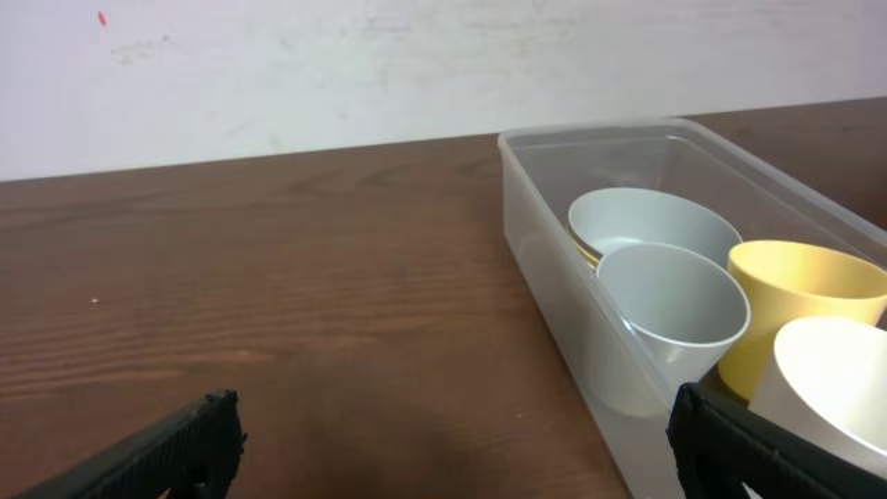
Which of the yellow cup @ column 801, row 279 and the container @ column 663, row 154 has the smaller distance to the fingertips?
The yellow cup.

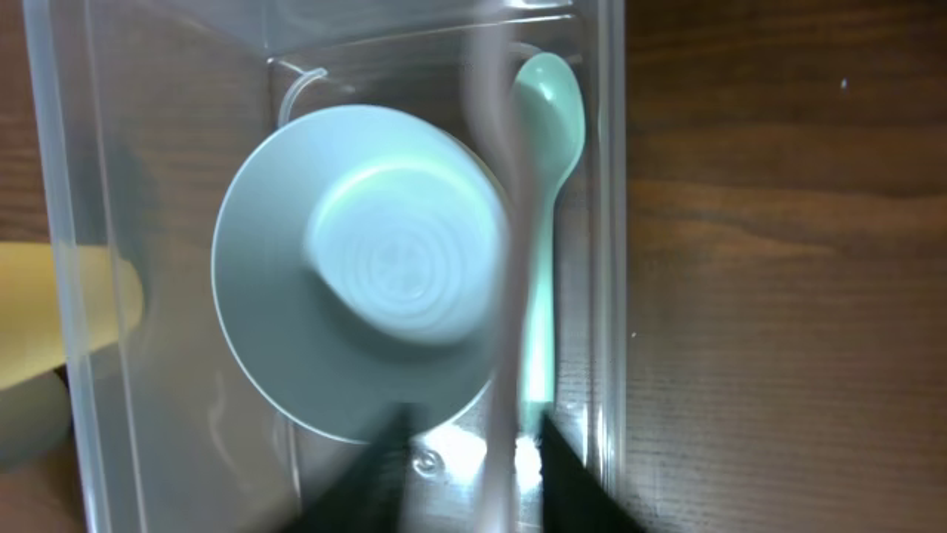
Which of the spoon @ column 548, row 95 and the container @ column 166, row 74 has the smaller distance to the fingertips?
The spoon.

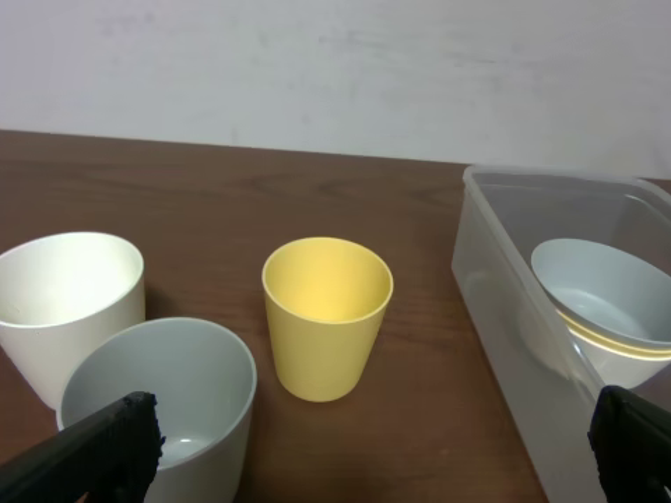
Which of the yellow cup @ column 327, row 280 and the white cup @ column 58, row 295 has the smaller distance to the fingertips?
The yellow cup.

